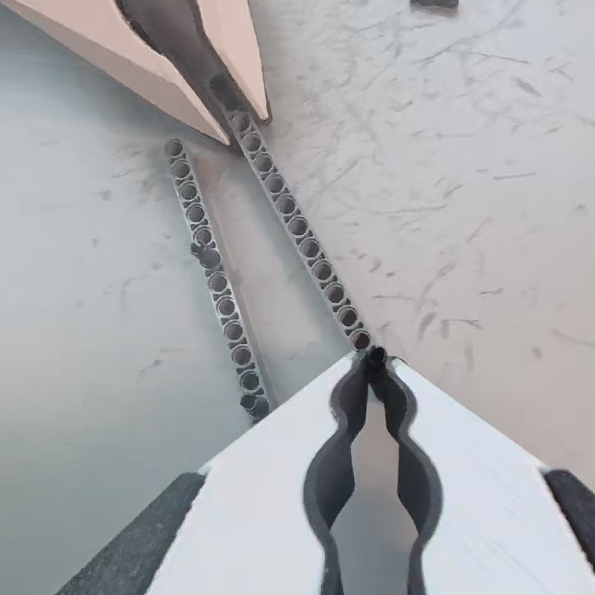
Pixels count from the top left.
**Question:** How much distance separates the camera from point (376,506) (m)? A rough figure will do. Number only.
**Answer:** 0.15

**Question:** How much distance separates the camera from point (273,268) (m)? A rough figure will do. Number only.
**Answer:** 0.18

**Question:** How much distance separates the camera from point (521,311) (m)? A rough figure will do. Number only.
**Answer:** 0.16

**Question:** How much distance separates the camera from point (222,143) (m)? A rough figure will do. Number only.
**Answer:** 0.20

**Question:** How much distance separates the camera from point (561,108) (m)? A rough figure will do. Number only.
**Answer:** 0.18

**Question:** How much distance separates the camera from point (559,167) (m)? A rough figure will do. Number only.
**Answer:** 0.17

